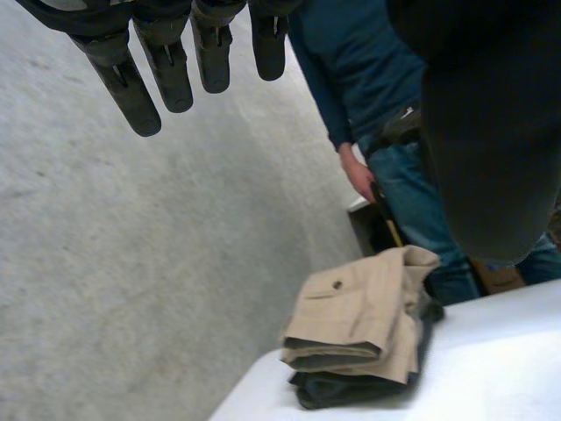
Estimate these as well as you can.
**Camera distance of the spot at x=224, y=232?
Options: 0.52 m | 0.98 m**
0.98 m

**Camera distance of the spot at x=118, y=145?
Options: 1.65 m | 0.82 m**
0.82 m

**Camera distance of the spot at x=230, y=181?
Options: 0.32 m | 0.73 m | 0.48 m | 1.09 m**
1.09 m

**Camera distance of the spot at x=254, y=152?
Options: 1.80 m | 1.27 m | 0.90 m**
1.27 m

**Camera distance of the spot at x=42, y=133?
Options: 0.68 m | 0.33 m | 0.48 m | 0.23 m**
0.68 m

**Camera distance of the spot at x=147, y=141?
Options: 0.89 m | 3.76 m | 7.72 m | 1.83 m**
0.89 m

**The spot at x=147, y=141 is how far from the spot at x=118, y=145?
Options: 0.09 m | 0.06 m | 0.14 m | 0.03 m**
0.09 m

